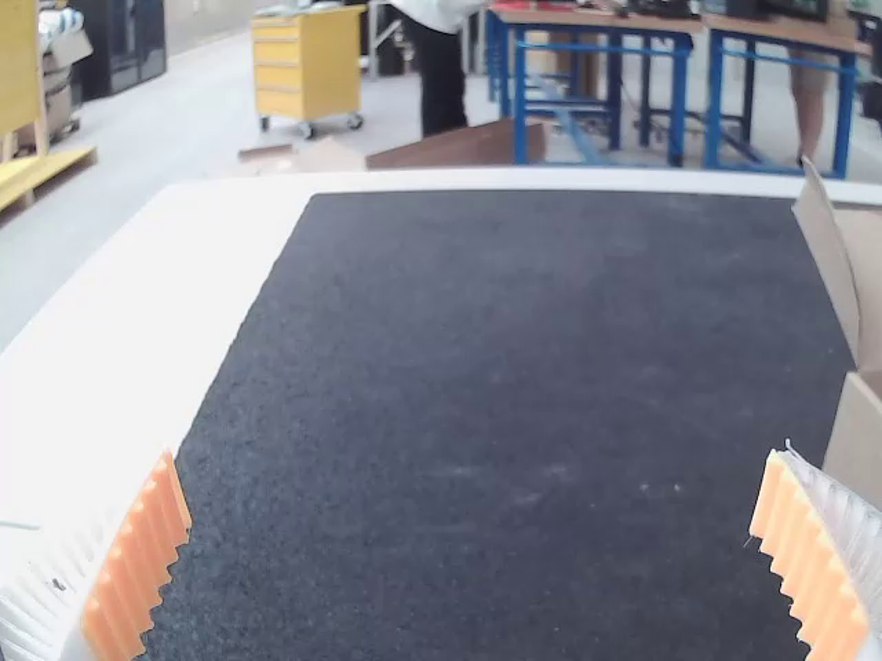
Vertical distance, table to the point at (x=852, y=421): 7 cm
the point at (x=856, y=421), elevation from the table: 7 cm
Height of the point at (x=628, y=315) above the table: 0 cm
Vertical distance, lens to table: 28 cm
